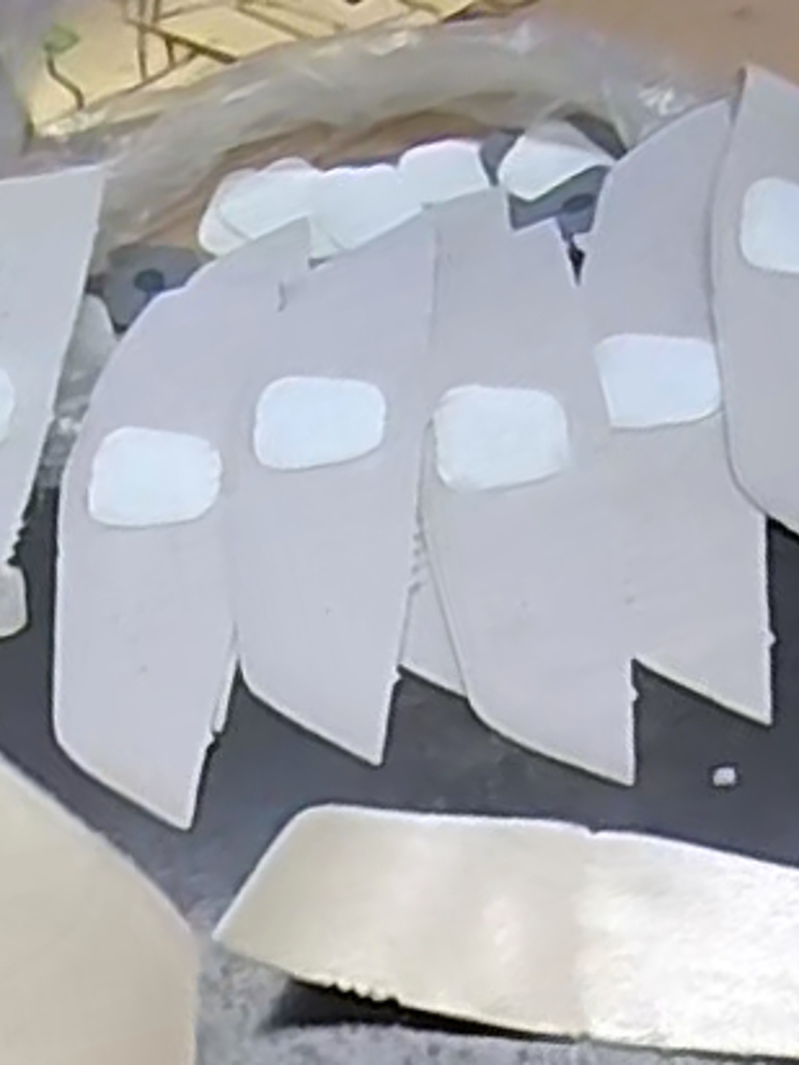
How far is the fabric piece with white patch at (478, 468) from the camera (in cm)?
43.7
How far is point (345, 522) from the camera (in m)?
0.434
